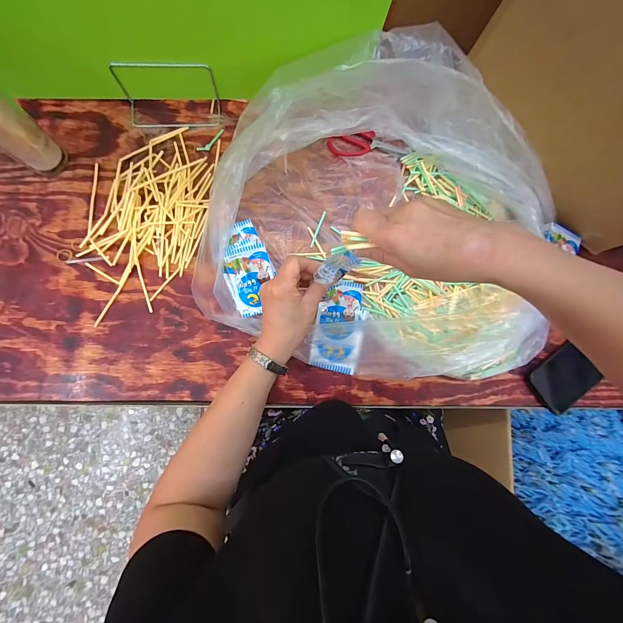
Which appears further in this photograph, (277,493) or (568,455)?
(568,455)

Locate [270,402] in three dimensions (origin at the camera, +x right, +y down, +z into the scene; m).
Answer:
(-0.063, 0.139, 0.463)

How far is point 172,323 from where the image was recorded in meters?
0.46

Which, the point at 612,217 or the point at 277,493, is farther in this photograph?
the point at 612,217

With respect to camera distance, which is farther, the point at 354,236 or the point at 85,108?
the point at 85,108

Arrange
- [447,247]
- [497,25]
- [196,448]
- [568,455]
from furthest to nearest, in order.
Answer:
1. [568,455]
2. [497,25]
3. [196,448]
4. [447,247]

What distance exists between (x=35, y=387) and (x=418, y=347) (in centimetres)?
57.6

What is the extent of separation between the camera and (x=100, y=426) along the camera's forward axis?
39.52 inches

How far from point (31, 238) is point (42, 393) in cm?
23.9

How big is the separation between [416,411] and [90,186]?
2.156 ft

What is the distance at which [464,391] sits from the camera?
496 millimetres

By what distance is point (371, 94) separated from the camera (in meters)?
0.42

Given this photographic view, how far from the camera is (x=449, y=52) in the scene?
40.2 centimetres

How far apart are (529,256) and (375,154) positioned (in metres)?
0.39

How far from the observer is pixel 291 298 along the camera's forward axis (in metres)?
0.33

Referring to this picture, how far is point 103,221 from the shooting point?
0.46 metres

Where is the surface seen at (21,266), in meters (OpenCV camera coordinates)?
(-0.445, -0.070, 0.445)

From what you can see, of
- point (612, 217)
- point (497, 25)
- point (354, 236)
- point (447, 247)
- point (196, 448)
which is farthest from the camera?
point (612, 217)

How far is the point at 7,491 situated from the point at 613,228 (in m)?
1.67

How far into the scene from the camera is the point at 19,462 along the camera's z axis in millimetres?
973

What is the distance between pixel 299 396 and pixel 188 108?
52.6 centimetres

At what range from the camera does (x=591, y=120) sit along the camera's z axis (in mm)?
410

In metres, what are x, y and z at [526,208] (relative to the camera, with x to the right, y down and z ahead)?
(0.352, -0.169, 0.490)
